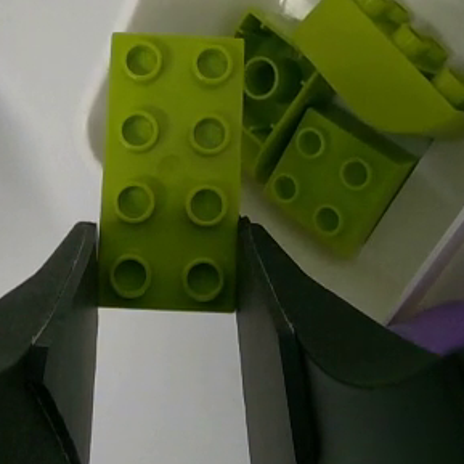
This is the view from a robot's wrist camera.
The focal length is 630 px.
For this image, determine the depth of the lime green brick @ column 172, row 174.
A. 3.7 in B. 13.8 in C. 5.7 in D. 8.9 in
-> C
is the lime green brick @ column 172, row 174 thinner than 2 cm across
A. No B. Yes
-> A
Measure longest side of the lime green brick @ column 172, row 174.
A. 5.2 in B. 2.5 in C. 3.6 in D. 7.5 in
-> B
